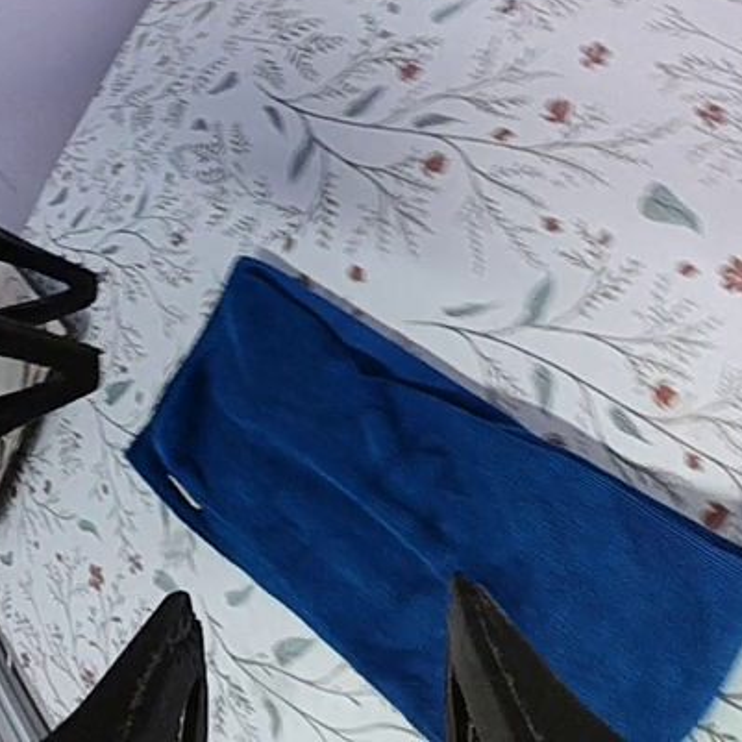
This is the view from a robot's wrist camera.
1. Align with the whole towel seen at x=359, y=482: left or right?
For the whole towel seen at x=359, y=482, it's right.
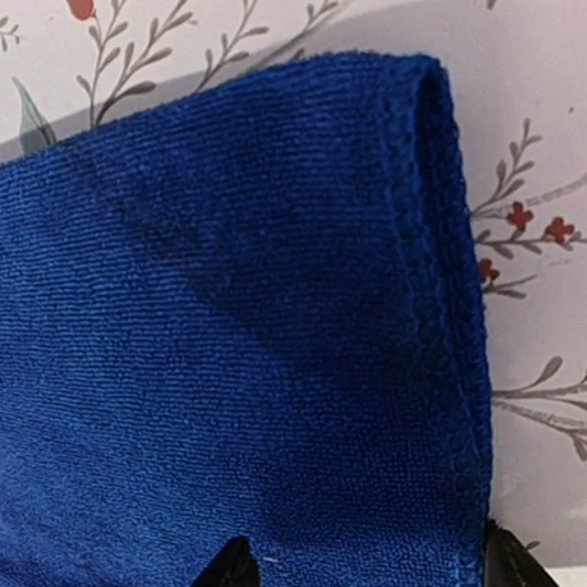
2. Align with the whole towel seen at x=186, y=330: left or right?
For the whole towel seen at x=186, y=330, it's left.
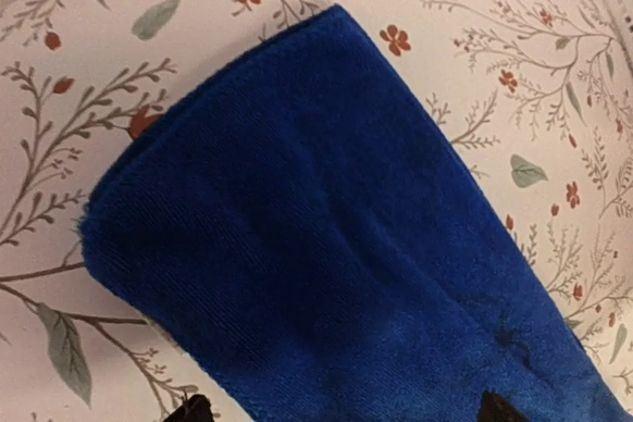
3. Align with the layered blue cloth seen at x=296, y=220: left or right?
For the layered blue cloth seen at x=296, y=220, it's left.
